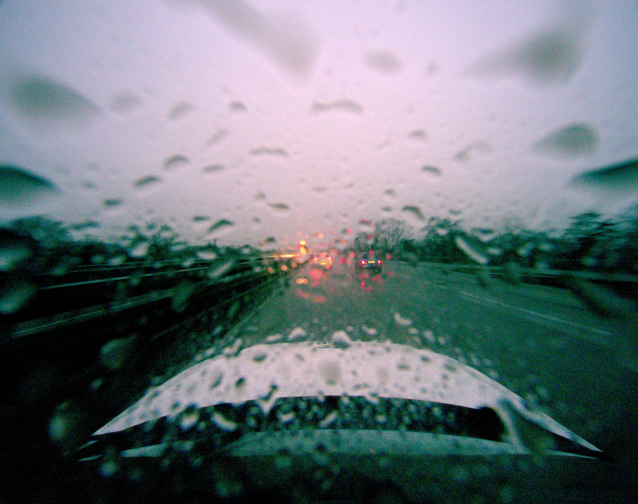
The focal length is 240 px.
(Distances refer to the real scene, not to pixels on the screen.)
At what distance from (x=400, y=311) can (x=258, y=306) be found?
3913 mm

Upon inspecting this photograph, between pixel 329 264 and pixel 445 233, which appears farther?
pixel 445 233

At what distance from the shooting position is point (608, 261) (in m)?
16.6

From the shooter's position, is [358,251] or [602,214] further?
[602,214]

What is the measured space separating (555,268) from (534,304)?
58.6 ft

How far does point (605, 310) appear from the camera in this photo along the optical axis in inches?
233

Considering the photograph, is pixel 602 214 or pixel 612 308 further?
pixel 602 214

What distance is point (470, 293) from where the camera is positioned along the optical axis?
825cm

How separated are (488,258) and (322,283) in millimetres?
18792

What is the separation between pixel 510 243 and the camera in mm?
26486

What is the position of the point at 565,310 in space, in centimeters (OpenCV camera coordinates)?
(606, 148, 597)

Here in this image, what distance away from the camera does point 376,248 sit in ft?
54.8

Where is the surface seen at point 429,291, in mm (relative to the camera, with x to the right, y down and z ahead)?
(4008, 1517, 9036)

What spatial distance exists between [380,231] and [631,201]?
18116 mm

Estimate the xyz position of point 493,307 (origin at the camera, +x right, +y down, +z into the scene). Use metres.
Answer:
(4.50, 1.48, 6.32)

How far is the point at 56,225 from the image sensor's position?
126 feet

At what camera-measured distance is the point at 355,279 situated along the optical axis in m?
16.7

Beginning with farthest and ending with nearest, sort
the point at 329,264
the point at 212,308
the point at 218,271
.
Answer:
1. the point at 329,264
2. the point at 218,271
3. the point at 212,308

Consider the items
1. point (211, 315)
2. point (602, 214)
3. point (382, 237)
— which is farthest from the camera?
point (602, 214)

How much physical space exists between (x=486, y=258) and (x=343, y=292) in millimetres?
24510

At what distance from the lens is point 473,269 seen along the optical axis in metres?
17.6

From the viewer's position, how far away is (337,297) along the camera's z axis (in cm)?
763

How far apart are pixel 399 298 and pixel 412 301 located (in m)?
0.59
